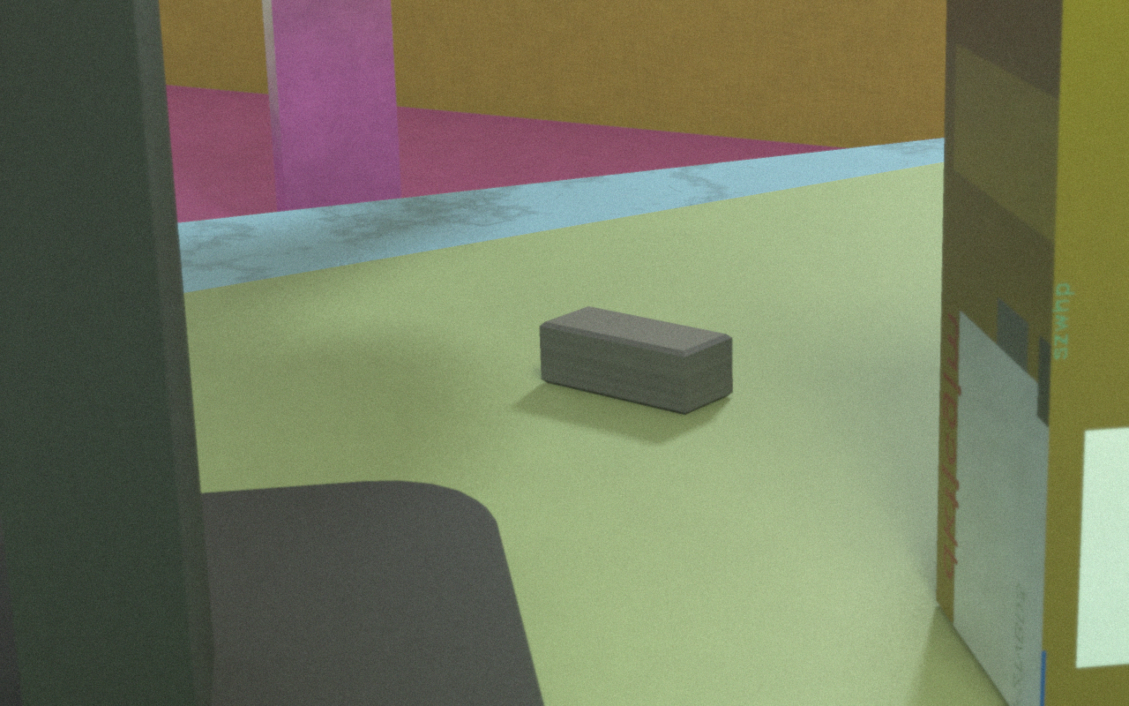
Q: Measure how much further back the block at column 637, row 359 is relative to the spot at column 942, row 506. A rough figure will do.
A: 0.12 m
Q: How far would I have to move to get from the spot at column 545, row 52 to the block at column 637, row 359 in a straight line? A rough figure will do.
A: 3.90 m
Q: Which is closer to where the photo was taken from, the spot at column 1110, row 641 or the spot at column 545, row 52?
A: the spot at column 1110, row 641
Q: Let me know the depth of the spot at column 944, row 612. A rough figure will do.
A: 0.42 m
